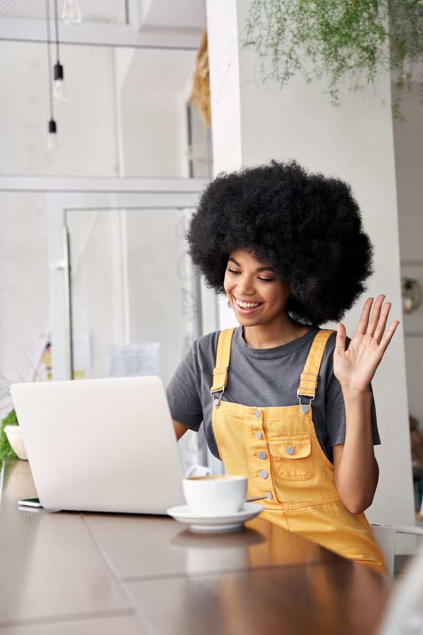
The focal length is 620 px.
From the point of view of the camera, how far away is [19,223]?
435 centimetres

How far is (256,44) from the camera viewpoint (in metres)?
2.14

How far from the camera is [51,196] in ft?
11.9

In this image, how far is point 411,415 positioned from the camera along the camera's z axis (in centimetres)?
437

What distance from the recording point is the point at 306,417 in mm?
1446

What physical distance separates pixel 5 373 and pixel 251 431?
3072mm

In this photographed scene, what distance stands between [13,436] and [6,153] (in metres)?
2.55

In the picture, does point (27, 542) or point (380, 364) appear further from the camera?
point (380, 364)

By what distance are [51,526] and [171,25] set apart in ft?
11.5

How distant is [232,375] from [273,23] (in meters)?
1.30

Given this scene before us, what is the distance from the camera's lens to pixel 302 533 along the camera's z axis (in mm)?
1372

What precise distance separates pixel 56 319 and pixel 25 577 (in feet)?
9.36

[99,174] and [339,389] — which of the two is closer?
[339,389]

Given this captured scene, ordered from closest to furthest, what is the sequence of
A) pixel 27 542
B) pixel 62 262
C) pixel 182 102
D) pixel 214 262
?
pixel 27 542 → pixel 214 262 → pixel 62 262 → pixel 182 102

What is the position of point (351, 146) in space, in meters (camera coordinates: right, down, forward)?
(0.52, -0.64, 2.31)

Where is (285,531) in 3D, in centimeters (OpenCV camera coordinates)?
(11, 33, 95)

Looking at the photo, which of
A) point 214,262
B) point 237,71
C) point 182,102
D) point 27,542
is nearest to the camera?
point 27,542

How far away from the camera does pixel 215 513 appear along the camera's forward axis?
0.92 metres

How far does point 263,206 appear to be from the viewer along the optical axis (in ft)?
5.24

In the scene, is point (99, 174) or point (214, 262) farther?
point (99, 174)

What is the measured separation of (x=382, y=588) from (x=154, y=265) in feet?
10.7

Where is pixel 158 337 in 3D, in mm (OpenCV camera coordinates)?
(-323, 125, 3793)

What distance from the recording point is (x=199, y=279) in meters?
3.87
